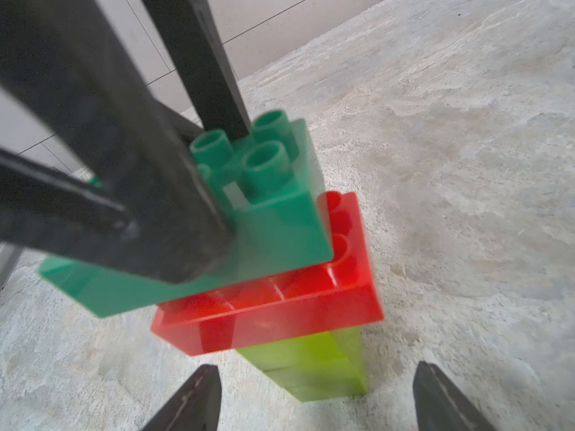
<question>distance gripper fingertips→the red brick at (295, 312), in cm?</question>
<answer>Around 3.4 centimeters to the red brick at (295, 312).</answer>
